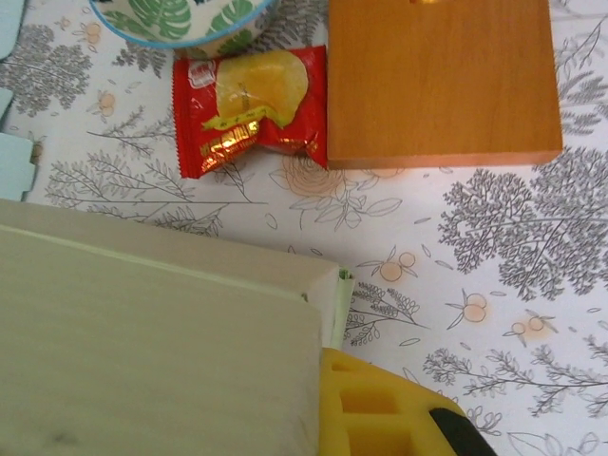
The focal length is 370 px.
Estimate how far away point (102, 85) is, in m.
0.257
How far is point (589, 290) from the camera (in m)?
0.188
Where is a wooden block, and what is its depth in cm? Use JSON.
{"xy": [436, 81], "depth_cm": 20.1}
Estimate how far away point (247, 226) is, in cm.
22.3
